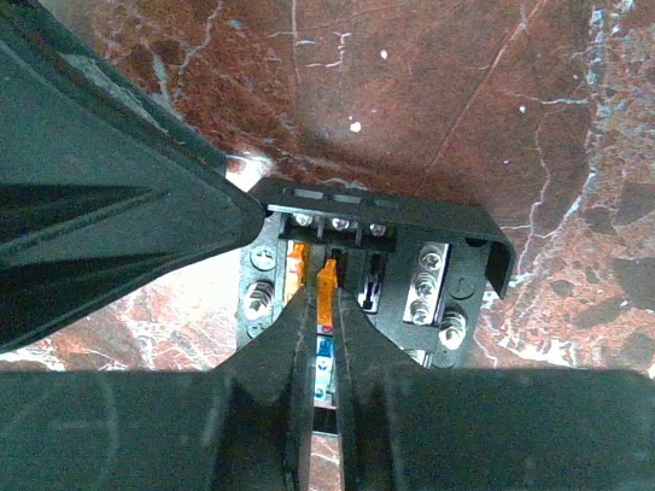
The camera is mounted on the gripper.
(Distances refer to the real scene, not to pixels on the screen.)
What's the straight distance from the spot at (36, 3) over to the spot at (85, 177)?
4.6 centimetres
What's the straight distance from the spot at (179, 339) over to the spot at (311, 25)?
13.5 centimetres
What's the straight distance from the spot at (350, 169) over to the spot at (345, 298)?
5.3 centimetres
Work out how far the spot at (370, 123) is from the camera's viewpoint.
15.9 centimetres
